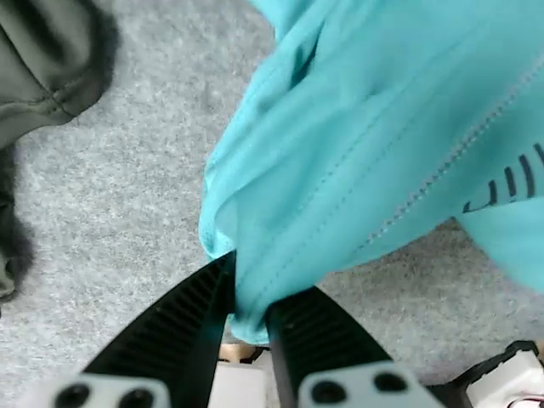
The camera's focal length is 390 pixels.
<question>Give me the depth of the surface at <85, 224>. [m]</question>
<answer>~0.217 m</answer>
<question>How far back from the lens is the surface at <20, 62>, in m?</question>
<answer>~0.145 m</answer>
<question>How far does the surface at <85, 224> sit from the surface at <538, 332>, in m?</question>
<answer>~0.295 m</answer>
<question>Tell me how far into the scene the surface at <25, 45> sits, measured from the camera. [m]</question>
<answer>~0.141 m</answer>
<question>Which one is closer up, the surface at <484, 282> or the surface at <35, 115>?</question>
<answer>the surface at <35, 115></answer>
